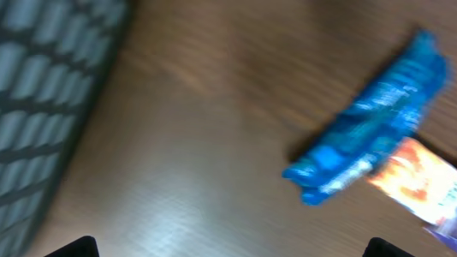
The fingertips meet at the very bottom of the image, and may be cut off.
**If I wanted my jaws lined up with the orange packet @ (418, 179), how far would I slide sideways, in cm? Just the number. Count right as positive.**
17.5

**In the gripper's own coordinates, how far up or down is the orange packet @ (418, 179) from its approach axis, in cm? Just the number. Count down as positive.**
6.0

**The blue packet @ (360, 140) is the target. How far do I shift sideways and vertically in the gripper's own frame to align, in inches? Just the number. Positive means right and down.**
4.8, 1.1

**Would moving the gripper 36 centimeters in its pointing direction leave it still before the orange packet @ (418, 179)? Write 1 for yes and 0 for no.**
0

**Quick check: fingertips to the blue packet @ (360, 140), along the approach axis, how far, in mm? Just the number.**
164

